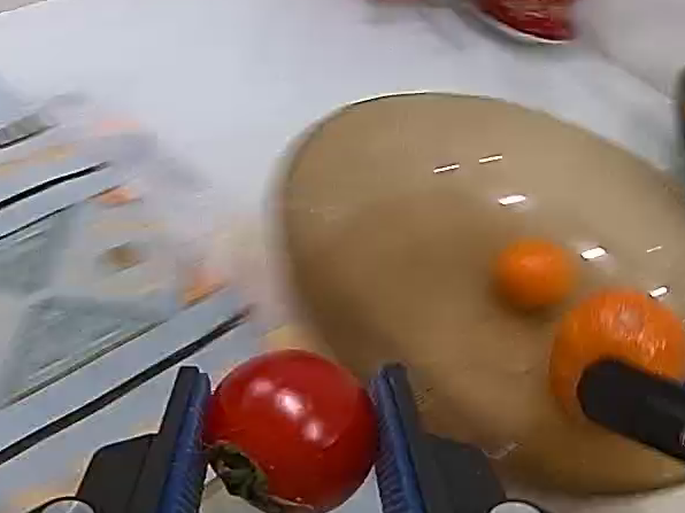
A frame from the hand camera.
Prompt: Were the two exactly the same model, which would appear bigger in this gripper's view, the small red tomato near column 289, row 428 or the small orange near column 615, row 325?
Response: the small red tomato

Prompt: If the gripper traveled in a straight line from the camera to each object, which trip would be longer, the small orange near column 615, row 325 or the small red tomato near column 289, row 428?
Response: the small orange

